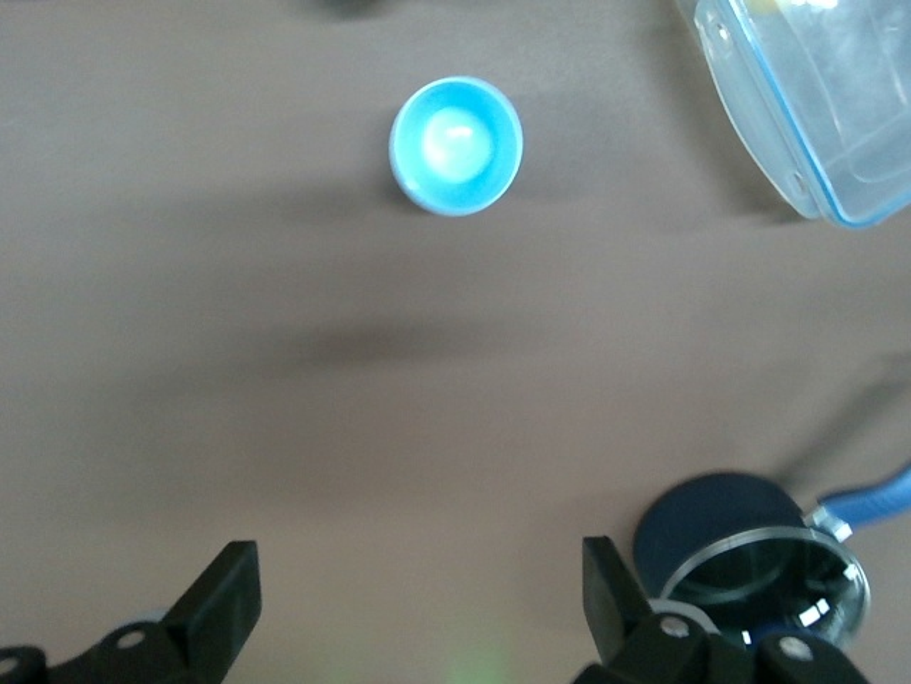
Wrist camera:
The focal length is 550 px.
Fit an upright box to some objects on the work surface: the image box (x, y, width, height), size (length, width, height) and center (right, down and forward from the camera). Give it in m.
blue cup: [390, 77, 132, 140], [0.083, 0.083, 0.047], [0.001, -0.133, 0.377] m

